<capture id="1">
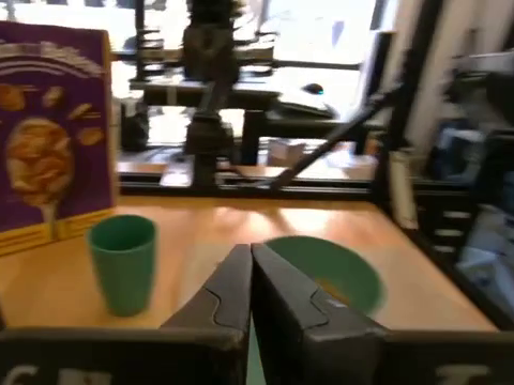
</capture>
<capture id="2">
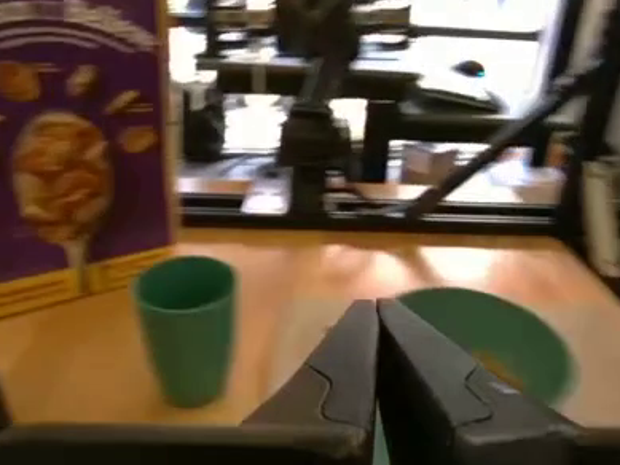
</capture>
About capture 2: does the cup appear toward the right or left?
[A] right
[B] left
B
